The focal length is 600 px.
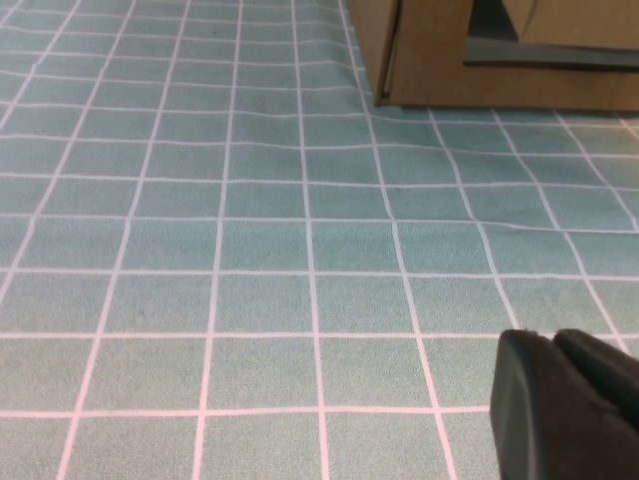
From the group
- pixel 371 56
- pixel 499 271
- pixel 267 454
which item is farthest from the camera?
pixel 371 56

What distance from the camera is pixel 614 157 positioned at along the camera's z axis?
0.41m

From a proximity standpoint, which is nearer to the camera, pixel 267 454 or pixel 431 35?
pixel 267 454

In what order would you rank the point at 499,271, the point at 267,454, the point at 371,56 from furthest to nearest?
1. the point at 371,56
2. the point at 499,271
3. the point at 267,454

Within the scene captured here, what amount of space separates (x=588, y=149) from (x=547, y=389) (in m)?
0.37

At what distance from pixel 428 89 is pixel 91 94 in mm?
231

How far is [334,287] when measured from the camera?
0.29m

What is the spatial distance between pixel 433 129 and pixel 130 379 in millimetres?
267

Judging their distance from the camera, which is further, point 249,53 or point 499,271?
point 249,53

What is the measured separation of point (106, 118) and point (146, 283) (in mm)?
157

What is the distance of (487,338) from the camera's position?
278 millimetres

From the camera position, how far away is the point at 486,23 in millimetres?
396

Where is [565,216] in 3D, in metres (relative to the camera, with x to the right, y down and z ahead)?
(0.146, -0.018, 0.353)

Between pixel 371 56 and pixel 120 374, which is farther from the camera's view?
pixel 371 56

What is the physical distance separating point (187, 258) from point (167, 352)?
0.193ft

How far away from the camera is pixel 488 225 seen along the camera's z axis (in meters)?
0.34

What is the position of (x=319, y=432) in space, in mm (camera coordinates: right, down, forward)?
(2, 72, 236)

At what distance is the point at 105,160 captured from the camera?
36.0 centimetres

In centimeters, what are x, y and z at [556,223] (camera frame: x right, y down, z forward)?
(13.9, -1.4, 34.7)

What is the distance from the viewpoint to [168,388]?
9.66 inches

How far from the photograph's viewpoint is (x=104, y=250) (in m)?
0.30

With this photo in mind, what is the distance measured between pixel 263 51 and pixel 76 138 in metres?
0.18

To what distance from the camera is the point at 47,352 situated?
0.835 ft
